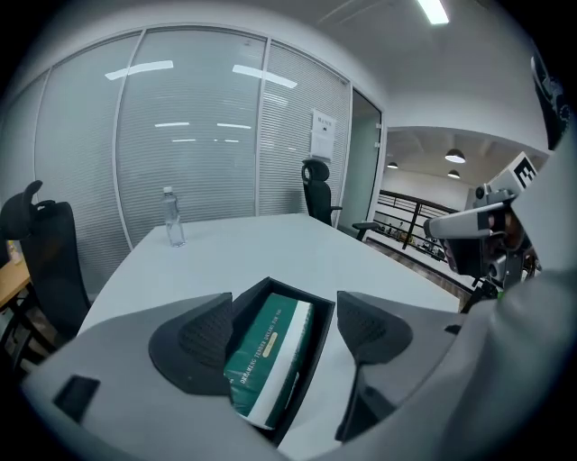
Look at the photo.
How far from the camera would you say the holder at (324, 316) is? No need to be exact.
19 centimetres
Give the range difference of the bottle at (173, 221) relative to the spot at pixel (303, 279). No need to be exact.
6 centimetres
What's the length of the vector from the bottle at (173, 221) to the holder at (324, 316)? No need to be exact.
56 centimetres
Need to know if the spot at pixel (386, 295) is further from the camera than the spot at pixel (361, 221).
no
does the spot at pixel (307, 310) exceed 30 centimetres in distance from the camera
no
